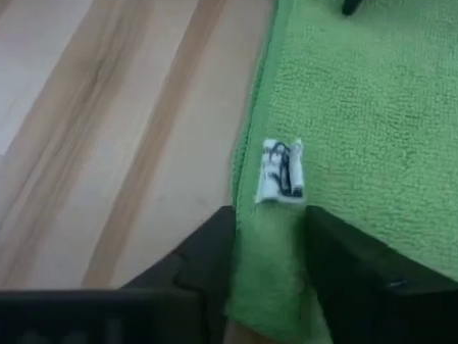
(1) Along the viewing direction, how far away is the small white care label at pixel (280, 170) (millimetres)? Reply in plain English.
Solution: The small white care label at pixel (280, 170) lies at roughly 116mm from the camera.
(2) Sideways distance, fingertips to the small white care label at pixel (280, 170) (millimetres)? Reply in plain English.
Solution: The left/right displacement of the small white care label at pixel (280, 170) relative to the tool tip is 5mm to the right.
